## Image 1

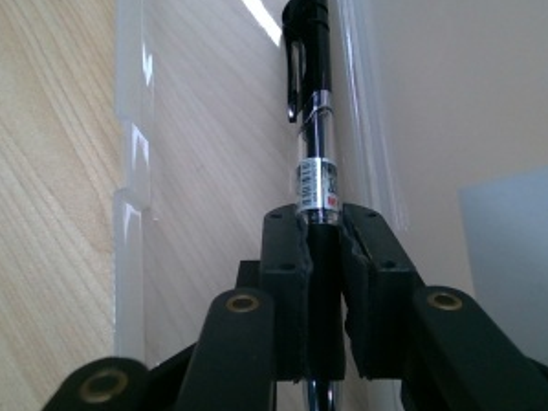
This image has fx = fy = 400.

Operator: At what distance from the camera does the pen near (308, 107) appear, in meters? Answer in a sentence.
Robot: The camera is separated from the pen near (308, 107) by 0.111 meters.
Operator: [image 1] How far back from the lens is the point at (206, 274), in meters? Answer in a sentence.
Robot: The z-distance from the camera to the point at (206, 274) is 0.127 meters.
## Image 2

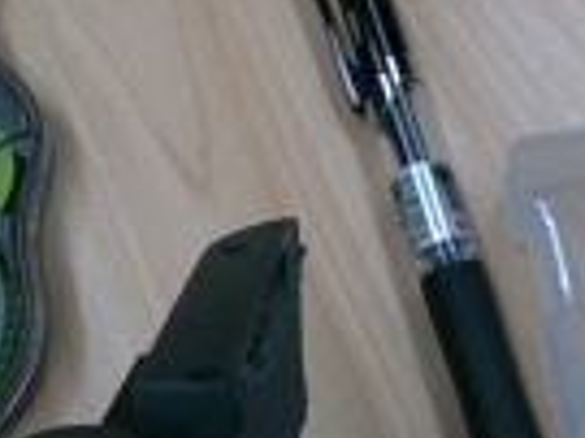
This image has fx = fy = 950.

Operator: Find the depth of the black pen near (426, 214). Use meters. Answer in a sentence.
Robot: From the lens, the black pen near (426, 214) is about 0.162 meters away.
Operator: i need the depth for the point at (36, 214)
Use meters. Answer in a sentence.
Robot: In this image, the depth of the point at (36, 214) is roughly 0.173 meters.
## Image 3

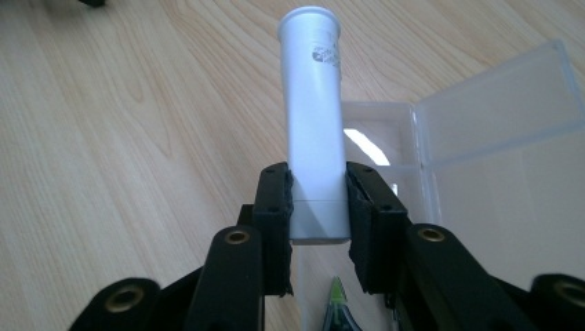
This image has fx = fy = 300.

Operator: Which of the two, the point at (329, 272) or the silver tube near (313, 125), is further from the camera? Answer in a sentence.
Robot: Comparing the silver tube near (313, 125) and the point at (329, 272), the more distant object is the point at (329, 272).
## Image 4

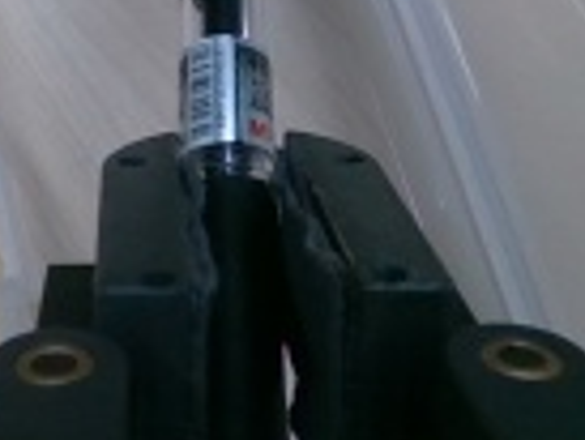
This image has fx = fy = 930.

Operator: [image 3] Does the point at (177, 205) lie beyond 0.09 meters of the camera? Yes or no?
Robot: Yes.
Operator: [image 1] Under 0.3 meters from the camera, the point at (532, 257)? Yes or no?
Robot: Yes.
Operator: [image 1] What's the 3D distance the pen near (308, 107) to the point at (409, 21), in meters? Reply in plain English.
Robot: Straight-line distance, the pen near (308, 107) to the point at (409, 21): 0.070 meters.
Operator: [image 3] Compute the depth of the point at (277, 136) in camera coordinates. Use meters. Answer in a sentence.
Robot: Looking through the camera, the point at (277, 136) is about 0.199 meters away.
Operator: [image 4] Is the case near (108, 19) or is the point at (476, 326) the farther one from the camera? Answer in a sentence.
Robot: Of the case near (108, 19) and the point at (476, 326), the more distant from the viewpoint is the case near (108, 19).
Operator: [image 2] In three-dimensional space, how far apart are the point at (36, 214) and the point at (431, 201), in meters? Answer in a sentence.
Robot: Measured point to point, the point at (36, 214) and the point at (431, 201) are 0.070 meters apart.
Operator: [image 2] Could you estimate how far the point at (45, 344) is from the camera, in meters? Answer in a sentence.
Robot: Judging by eye, the point at (45, 344) is 0.168 meters from the camera.
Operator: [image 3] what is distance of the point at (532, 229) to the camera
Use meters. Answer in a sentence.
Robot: Judging by eye, the point at (532, 229) is 0.181 meters from the camera.
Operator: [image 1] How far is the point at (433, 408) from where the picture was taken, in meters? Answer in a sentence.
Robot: The point at (433, 408) lies at roughly 0.063 meters from the camera.
